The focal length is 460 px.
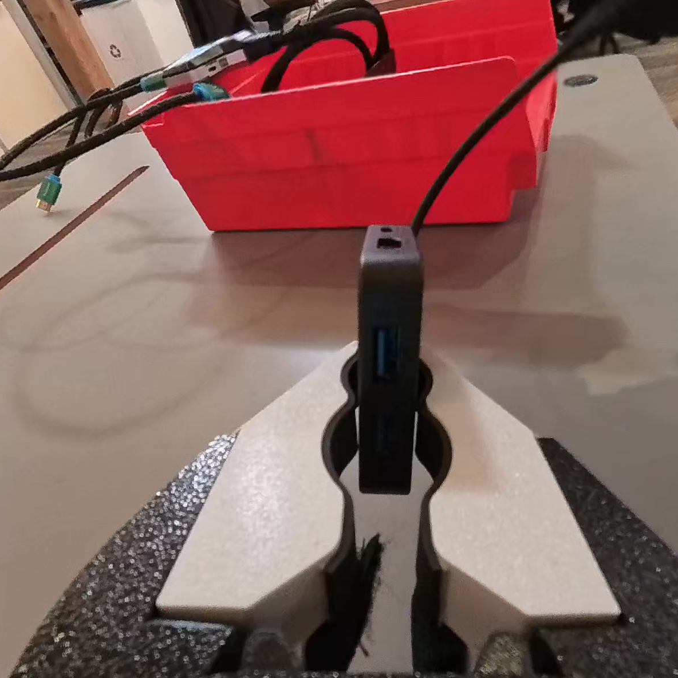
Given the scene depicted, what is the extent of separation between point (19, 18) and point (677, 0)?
221.48 inches

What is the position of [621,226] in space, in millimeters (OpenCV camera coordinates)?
(189, -72, 299)

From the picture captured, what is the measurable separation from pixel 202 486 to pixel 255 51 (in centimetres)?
41.0

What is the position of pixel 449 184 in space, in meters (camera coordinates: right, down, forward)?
(0.079, -0.103, 0.328)

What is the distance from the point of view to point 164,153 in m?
0.40

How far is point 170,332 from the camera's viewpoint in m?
0.34

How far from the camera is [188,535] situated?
73mm

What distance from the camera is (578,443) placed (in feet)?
0.61

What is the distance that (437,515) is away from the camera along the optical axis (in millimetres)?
73

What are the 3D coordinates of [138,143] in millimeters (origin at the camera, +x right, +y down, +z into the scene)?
(-285, -276, 752)

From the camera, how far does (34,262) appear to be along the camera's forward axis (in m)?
0.49

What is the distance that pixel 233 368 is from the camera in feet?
0.95

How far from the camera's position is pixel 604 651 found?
5.1cm

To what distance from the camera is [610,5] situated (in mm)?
150
